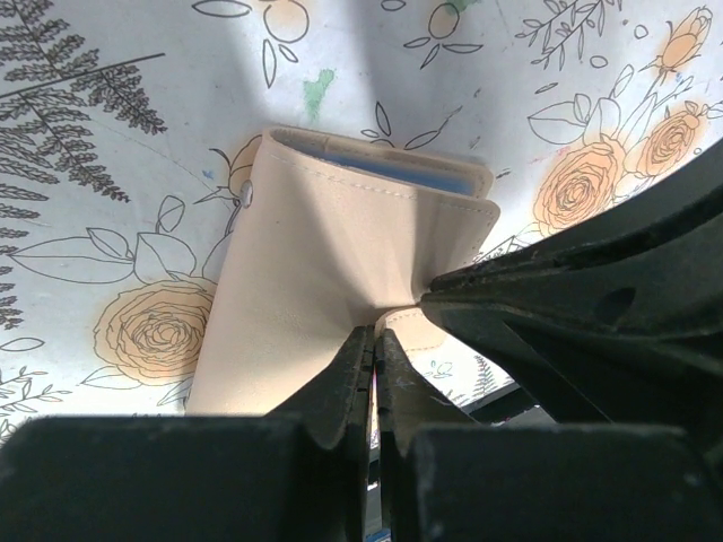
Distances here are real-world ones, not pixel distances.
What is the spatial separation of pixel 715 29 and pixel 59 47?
0.187m

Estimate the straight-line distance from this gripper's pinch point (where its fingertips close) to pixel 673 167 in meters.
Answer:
0.141

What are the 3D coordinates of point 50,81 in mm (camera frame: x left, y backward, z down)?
(61, -97, -37)

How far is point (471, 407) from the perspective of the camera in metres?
0.245

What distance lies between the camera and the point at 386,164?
135mm

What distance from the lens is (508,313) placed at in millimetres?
111

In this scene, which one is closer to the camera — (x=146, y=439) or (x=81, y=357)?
(x=146, y=439)

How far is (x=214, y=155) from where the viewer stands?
0.386 ft

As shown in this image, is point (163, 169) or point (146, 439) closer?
point (146, 439)

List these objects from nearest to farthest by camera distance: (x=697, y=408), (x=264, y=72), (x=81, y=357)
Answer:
(x=697, y=408) → (x=264, y=72) → (x=81, y=357)

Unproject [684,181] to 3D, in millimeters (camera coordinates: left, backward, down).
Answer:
(-58, -85, -16)

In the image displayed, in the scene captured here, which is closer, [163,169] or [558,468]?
[558,468]

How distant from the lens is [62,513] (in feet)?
0.101

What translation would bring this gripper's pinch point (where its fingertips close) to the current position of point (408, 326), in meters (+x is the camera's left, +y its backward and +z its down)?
(-0.012, -0.006, -0.002)

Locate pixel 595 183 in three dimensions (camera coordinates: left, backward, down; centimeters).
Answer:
(-8.7, -17.7, -3.2)

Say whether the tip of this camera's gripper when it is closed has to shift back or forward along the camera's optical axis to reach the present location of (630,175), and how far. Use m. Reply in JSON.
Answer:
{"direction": "forward", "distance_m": 0.032}

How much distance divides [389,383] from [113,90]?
8.2 cm

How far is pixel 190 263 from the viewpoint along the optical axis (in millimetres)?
132

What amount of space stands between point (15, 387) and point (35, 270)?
1.59 inches

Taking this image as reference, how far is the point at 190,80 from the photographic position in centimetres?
10.6

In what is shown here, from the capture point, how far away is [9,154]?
3.99 inches

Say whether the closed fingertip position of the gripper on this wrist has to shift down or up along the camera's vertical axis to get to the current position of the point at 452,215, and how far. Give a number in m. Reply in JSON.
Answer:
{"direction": "up", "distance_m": 0.036}

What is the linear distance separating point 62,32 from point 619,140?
0.165 metres

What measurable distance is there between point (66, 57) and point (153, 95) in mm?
16

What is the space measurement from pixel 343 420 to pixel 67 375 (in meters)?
0.101

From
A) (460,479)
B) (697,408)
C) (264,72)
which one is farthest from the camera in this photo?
(264,72)

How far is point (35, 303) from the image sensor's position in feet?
0.402
